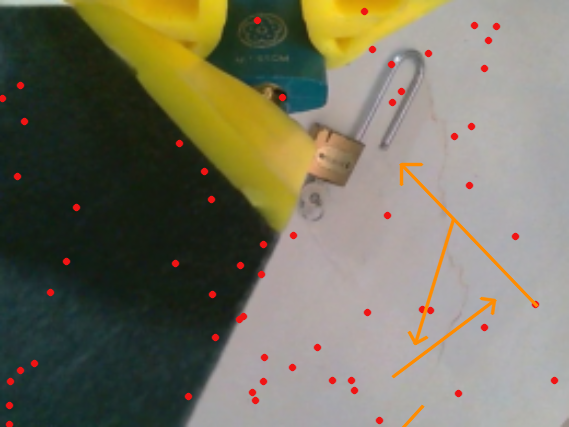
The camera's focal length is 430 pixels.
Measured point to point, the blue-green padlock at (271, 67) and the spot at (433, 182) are 20.9 centimeters apart.
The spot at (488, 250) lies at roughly 30.7 centimeters from the camera.
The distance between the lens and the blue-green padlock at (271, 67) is 7.9 centimeters.
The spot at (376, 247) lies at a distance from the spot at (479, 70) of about 11.9 centimeters.
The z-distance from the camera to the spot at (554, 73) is 26.1 centimeters.
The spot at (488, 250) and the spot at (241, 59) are 27.8 centimeters apart.
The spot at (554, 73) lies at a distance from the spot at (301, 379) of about 25.3 centimeters.
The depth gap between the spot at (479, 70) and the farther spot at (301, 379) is 5.8 centimeters.
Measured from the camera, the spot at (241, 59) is 8.0 centimeters away.
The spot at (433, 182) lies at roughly 26.6 centimeters from the camera.
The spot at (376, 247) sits 27.3 centimeters from the camera.
